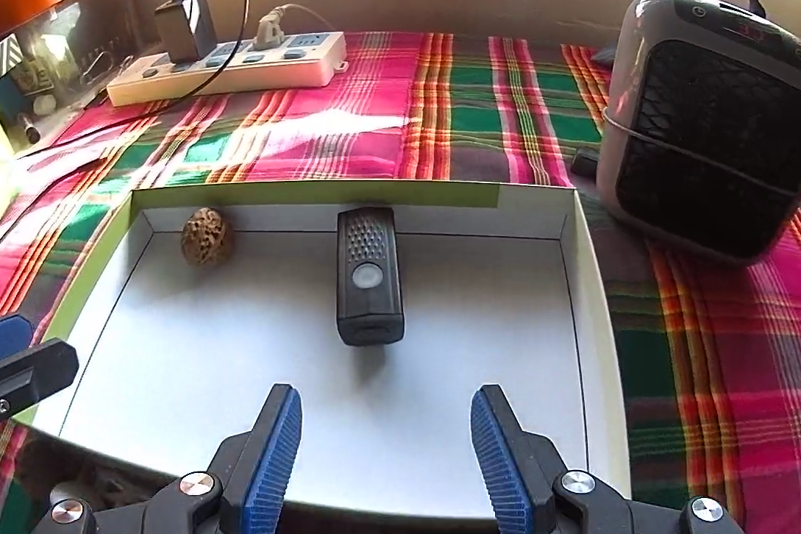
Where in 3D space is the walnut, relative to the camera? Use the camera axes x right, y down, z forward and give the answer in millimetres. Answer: (-87, -22, 212)
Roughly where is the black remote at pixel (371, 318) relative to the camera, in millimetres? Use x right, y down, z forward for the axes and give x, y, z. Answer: (-4, 14, 176)
